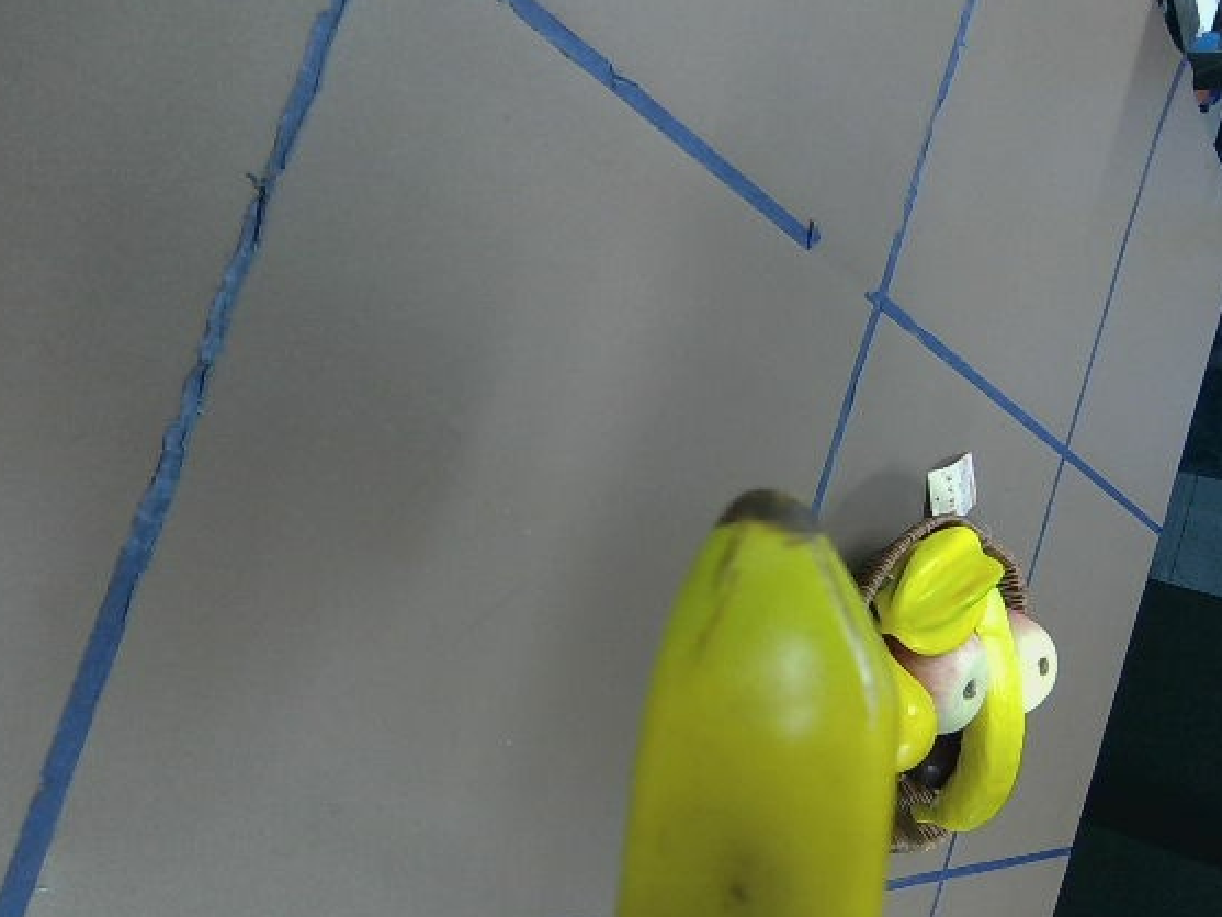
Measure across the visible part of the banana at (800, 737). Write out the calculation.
Real span ≈ 3.1 cm
Edges: (645, 718), (893, 749)
Apparent span = √((893 - 645)² + (749 - 718)²) = 250 px
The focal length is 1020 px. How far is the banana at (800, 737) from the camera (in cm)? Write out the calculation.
Depth = focal length · real span / apparent span = 1020 · 3.1 / 250 = 12.6 cm
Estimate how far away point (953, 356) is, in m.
0.731
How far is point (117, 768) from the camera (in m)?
0.330
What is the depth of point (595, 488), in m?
0.476
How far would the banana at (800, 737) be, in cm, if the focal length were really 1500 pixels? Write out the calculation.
Depth = focal length · real span / apparent span = 1500 · 3.1 / 250 = 18.6 cm
